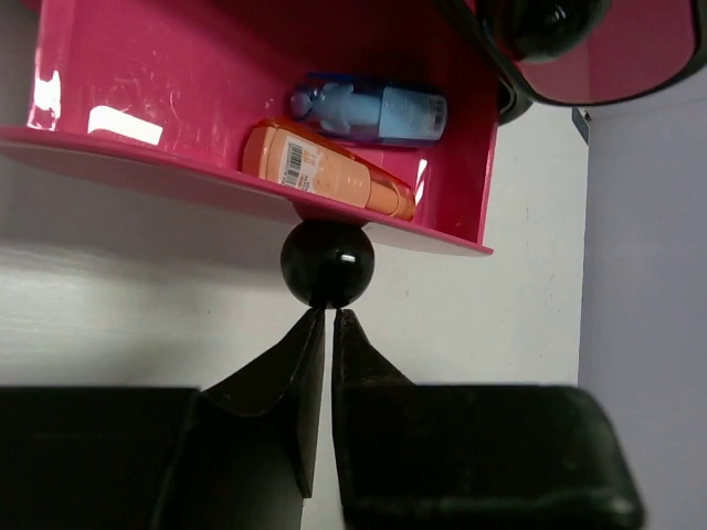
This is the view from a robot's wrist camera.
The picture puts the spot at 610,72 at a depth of 6 inches.
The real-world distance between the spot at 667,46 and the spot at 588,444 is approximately 6 inches.
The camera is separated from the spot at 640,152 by 29 inches.
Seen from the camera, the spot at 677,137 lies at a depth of 28 inches.
